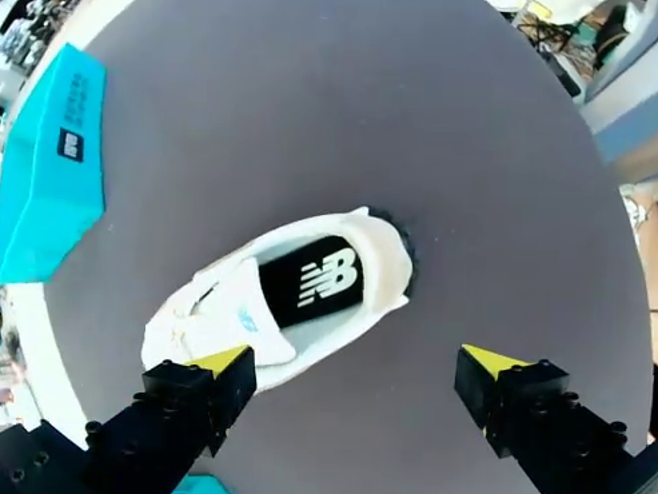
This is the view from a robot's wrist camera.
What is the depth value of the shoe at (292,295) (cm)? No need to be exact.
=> That's 22 centimeters.
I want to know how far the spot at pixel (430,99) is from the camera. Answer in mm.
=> Approximately 256 millimeters.
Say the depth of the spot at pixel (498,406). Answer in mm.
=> 64 millimeters, roughly.
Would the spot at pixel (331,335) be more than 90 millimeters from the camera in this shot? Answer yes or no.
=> yes
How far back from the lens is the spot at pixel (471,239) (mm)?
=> About 242 millimeters.
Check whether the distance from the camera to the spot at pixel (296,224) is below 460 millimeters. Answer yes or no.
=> yes
